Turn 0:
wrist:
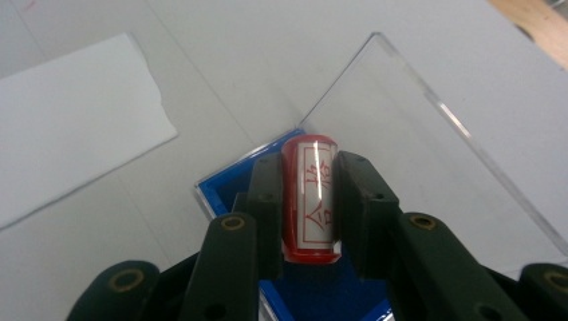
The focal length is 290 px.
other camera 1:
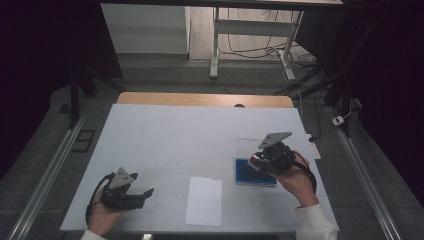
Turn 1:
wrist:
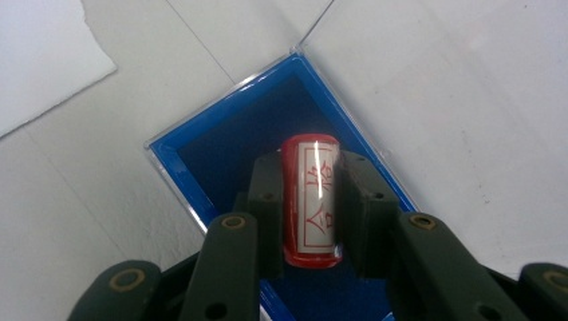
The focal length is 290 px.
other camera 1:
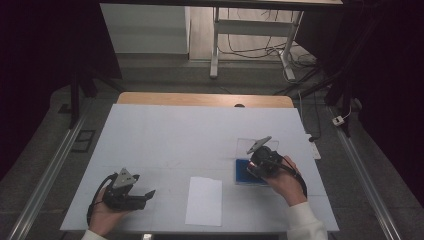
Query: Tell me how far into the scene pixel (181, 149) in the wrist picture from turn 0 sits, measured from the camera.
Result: About 212 mm.
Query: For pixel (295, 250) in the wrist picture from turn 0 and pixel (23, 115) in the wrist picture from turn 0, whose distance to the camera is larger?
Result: Pixel (23, 115) in the wrist picture from turn 0 sits farther back.
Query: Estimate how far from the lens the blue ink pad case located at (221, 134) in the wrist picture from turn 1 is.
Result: 131 mm or so.
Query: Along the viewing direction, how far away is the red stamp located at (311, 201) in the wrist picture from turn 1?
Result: Roughly 88 mm.
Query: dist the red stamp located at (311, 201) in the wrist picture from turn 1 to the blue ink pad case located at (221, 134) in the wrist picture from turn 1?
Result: Around 61 mm, point to point.
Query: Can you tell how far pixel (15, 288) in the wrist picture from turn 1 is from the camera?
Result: Somewhere near 125 mm.
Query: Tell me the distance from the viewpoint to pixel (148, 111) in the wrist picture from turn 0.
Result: 219 mm, roughly.
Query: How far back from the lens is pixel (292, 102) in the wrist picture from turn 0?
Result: Maybe 237 mm.
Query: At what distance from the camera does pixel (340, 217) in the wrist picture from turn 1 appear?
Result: Close to 89 mm.
